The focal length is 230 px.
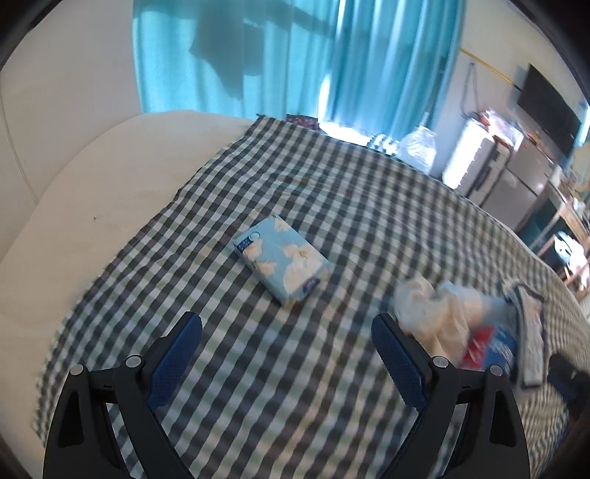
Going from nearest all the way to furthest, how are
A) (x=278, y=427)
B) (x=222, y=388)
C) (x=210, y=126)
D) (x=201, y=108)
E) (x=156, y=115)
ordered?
(x=278, y=427), (x=222, y=388), (x=210, y=126), (x=156, y=115), (x=201, y=108)

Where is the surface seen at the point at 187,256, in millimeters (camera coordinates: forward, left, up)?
(204, 95, -4)

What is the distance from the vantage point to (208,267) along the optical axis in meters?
0.200

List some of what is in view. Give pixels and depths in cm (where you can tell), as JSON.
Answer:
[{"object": "white cabinet", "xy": [476, 162]}, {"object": "checked cloth", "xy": [295, 387], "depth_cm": 14.4}]

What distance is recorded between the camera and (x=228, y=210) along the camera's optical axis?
232 mm

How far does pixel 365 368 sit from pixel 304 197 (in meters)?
0.184

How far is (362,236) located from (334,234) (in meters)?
0.030

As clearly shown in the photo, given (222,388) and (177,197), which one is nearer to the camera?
(222,388)

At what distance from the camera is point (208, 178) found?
0.252 metres

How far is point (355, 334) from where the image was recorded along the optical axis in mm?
174

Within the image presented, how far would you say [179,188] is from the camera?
0.249 meters

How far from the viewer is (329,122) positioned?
1724 mm

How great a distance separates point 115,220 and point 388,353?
302 millimetres

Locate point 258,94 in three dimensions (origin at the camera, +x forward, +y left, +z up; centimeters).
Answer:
(83.1, 12.5, 71.2)

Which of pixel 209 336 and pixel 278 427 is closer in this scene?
pixel 278 427

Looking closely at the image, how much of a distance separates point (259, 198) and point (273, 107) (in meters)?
1.006

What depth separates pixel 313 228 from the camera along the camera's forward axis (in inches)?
8.85

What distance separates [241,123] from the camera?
1.077 feet
